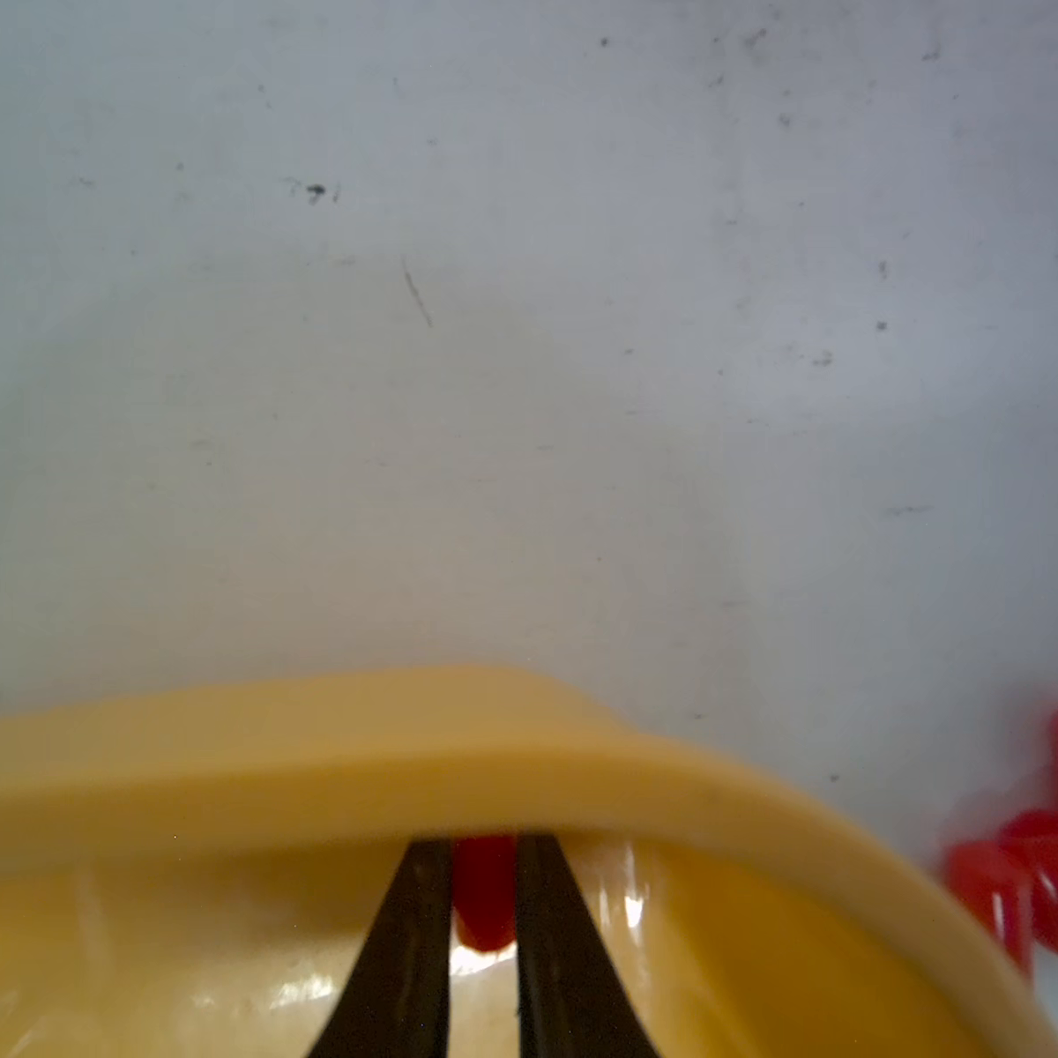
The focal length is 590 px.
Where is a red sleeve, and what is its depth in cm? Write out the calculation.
Position in the image: (483, 904)
Endpoints: (484, 837), (484, 952)
Size in pixels = 952 - 837 = 115 px
Actual size ≈ 1.8 cm
Depth = focal length × actual size / size in pixels = 590 × 1.8 / 115 = 9.2 cm
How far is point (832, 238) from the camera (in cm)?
10.5
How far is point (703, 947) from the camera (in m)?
0.104
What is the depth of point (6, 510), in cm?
9.6
